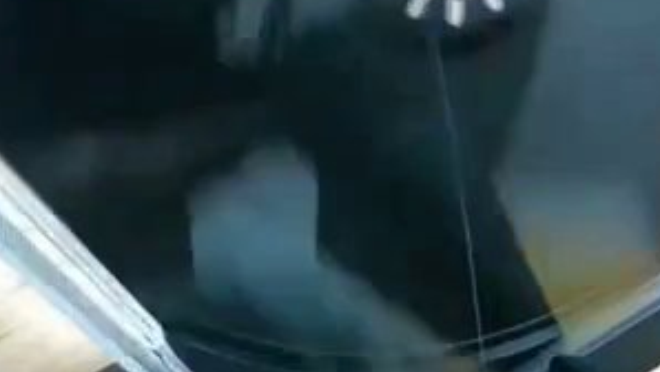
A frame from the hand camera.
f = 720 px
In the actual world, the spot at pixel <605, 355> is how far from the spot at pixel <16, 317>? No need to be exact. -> It comes to 8cm.
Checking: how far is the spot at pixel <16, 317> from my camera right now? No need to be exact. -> Approximately 9cm.
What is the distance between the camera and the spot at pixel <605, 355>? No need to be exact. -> Its depth is about 10cm.
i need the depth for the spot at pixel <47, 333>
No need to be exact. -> About 10cm from the camera.
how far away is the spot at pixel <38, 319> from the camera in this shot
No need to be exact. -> Somewhere near 10cm.
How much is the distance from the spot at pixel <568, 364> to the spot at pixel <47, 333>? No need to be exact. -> Roughly 7cm in a straight line.
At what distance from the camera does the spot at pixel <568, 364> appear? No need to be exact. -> Depth: 10cm.
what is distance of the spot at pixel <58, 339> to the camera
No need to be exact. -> Close to 10cm.
